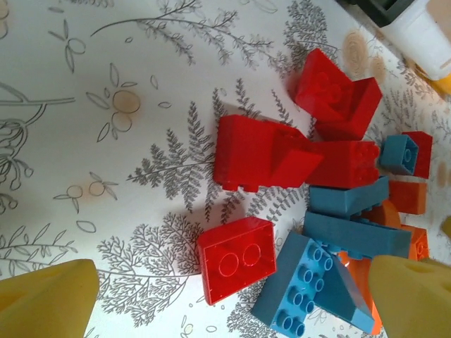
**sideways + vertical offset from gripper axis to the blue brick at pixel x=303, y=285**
Jog 2.0 in to the right and 3.2 in down.

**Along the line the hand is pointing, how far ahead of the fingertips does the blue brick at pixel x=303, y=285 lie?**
2.5 in along the approach axis.

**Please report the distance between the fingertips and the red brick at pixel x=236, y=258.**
It's 2.2 in.

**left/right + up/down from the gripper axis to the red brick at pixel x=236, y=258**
To center the red brick at pixel x=236, y=258 on the tool axis, the gripper moves 0.1 in to the right and 1.4 in down.

